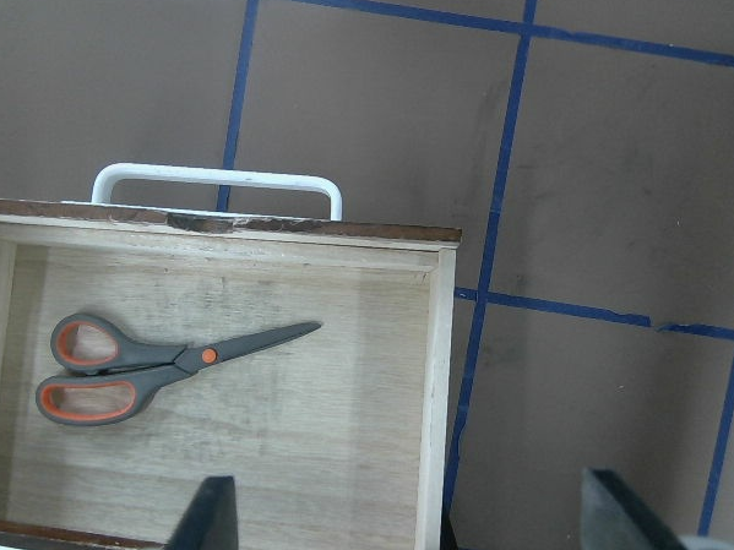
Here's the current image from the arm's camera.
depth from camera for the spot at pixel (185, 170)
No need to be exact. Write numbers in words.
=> thirty-nine centimetres
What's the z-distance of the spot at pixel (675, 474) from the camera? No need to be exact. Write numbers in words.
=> fifty-two centimetres
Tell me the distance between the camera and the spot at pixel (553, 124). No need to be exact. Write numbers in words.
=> fifty-one centimetres
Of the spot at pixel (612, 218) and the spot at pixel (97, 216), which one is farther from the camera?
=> the spot at pixel (612, 218)
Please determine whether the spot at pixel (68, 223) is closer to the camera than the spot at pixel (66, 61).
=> yes
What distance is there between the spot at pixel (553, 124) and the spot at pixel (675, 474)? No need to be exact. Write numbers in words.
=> thirty-four centimetres
